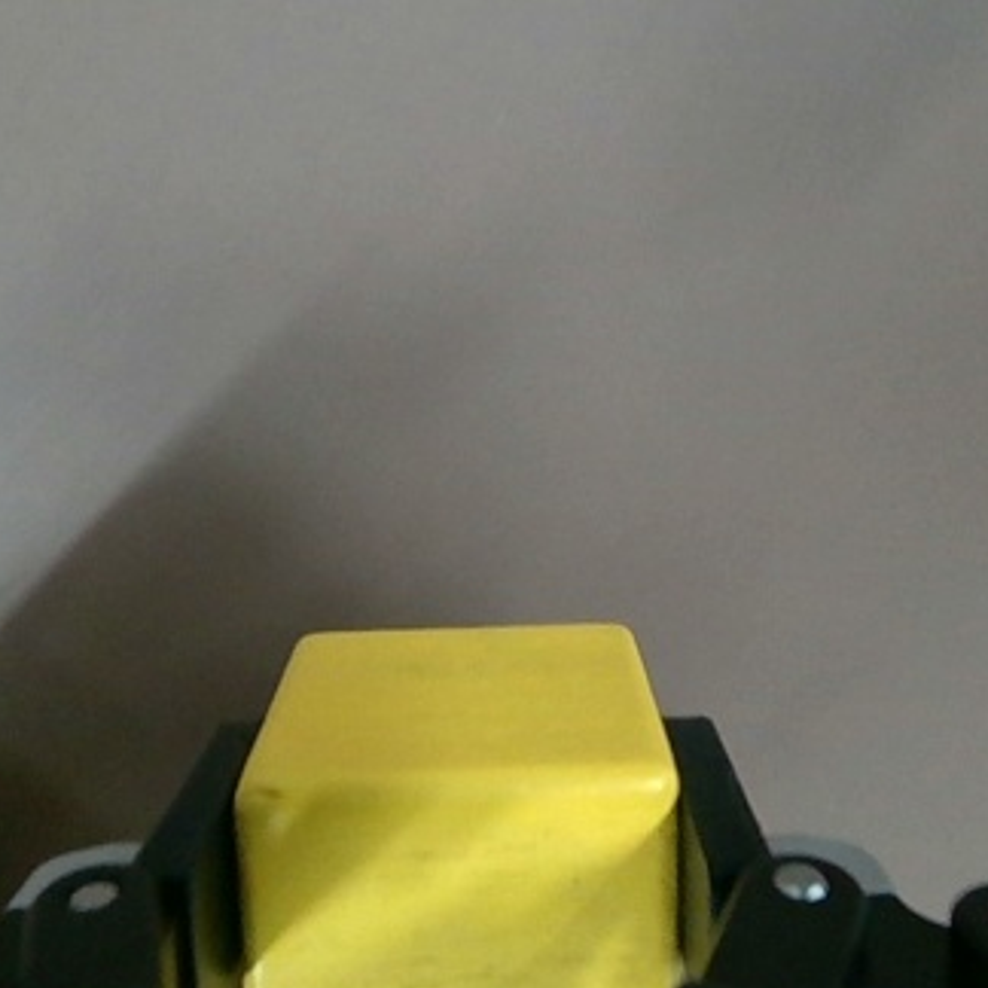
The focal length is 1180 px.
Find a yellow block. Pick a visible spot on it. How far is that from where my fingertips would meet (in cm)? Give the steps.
Where the fingertips would meet: at (466, 773), depth: about 16.4 cm
Yellow block: at (458, 794), depth: about 12.7 cm
Forward = object depth - fingertip depth = 12.7 - 16.4 = -3.7 cm
Right of the fingertips: about 0.2 cm
Down from the fingertips: about -1.1 cm
Distance = sqrt(forward^2 + right^2 + down^2) = sqrt((-3.7)^2 + 0.2^2 + (-1.1)^2) = 3.9 cm
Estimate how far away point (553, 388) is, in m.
0.384
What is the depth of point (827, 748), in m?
0.433
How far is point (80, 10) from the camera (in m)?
0.335
